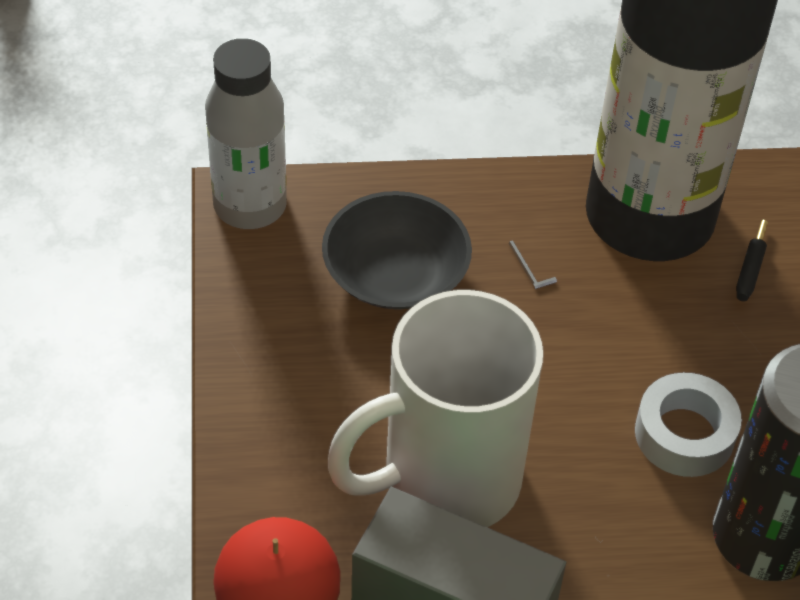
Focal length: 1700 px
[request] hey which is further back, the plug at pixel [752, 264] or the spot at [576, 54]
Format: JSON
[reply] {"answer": "spot at [576, 54]"}
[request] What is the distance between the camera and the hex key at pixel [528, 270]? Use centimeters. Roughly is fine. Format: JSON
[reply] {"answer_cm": 95}
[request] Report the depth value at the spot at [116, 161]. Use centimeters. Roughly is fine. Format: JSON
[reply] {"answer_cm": 202}
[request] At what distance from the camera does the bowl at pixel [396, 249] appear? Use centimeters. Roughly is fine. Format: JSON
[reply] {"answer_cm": 96}
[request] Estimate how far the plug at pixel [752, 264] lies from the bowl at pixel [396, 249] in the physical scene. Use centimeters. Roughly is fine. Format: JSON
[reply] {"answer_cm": 20}
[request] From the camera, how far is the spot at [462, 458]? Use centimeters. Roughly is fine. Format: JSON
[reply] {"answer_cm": 80}
